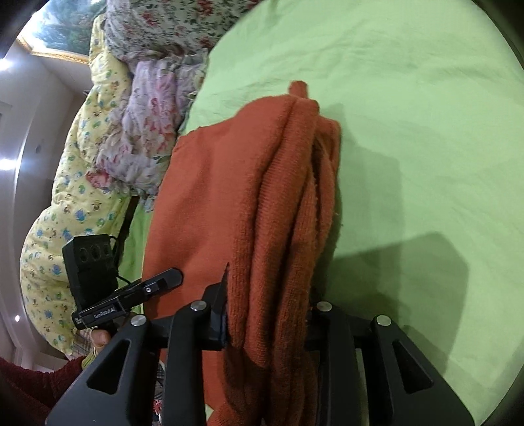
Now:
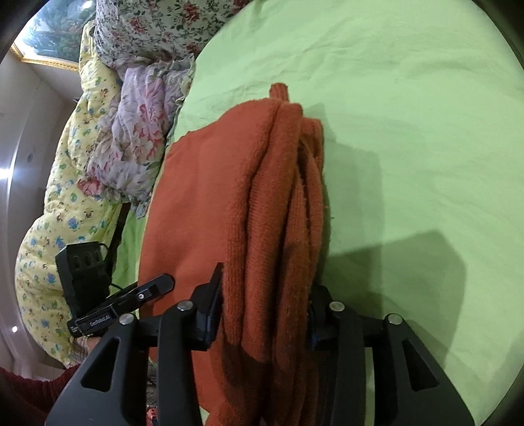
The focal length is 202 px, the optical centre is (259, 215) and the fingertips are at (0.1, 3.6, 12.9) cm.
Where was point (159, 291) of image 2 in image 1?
[167, 285]
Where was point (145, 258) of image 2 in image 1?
[149, 253]
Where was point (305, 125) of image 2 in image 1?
[322, 125]
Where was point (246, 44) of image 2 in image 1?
[261, 41]
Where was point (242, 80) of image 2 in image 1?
[257, 76]
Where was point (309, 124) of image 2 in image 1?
[327, 124]
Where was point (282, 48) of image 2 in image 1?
[298, 45]
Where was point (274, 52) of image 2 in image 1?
[291, 50]
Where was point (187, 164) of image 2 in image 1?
[194, 158]
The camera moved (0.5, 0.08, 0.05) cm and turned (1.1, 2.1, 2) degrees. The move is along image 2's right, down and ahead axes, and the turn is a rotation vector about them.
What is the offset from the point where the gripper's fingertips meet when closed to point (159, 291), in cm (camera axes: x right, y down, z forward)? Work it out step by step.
Match in image 1: (167, 285)
Lens distortion: too large to triangulate
Depth ≈ 17.4 cm
Right of the camera ≈ -10.0 cm
Down from the camera ≈ 7.5 cm
From the fingertips = (right, down, depth) - fingertips = (-10.0, 7.5, 17.4) - (0.1, 3.6, 12.9) = (-10.1, 3.9, 4.5) cm
Would the fingertips close on that exact spot? no
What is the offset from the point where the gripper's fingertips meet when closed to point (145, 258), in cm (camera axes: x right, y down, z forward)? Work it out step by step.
Match in image 1: (149, 253)
Lens distortion: too large to triangulate
Depth ≈ 20.5 cm
Right of the camera ≈ -13.3 cm
Down from the camera ≈ 5.0 cm
From the fingertips = (right, down, depth) - fingertips = (-13.3, 5.0, 20.5) - (0.1, 3.6, 12.9) = (-13.4, 1.4, 7.6) cm
Would the fingertips close on that exact spot? no
